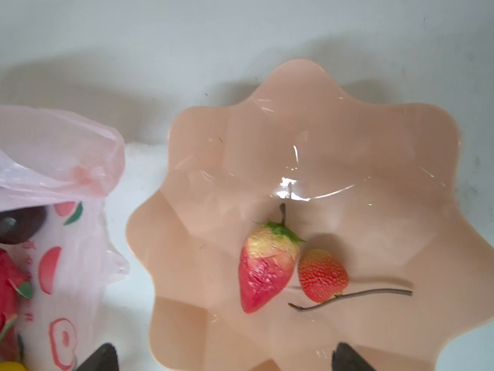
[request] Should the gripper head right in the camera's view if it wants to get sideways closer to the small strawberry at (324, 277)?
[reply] yes
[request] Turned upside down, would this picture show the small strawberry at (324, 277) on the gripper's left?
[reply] yes
